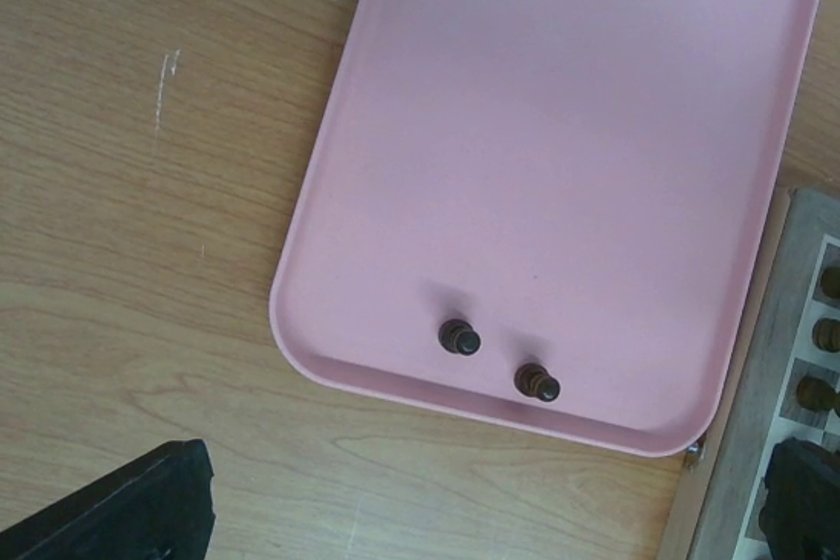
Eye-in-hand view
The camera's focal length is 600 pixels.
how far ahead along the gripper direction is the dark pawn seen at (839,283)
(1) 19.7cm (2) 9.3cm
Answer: (1)
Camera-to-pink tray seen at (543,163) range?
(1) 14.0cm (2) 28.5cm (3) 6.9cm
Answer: (2)
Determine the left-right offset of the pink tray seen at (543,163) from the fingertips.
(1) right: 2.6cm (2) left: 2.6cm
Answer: (1)
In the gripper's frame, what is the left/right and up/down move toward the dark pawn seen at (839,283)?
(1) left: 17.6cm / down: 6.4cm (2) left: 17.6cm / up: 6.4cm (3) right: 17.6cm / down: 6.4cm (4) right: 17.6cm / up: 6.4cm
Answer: (3)
